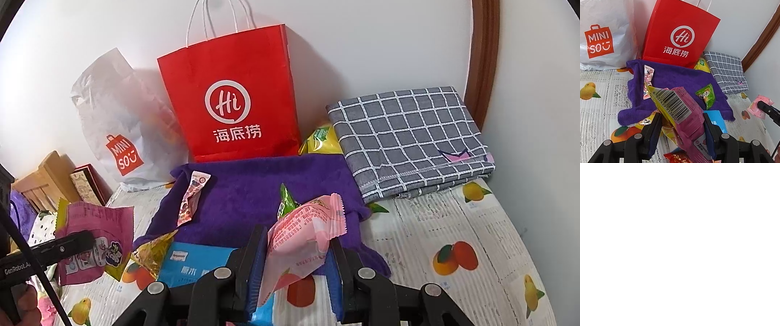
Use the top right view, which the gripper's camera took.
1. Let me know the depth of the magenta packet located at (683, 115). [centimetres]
9.4
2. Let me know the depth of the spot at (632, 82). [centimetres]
27.9
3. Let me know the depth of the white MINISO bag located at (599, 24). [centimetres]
18.8
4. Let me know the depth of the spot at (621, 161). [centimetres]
15.0
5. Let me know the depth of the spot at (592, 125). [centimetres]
17.3
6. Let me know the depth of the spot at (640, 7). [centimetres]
30.6
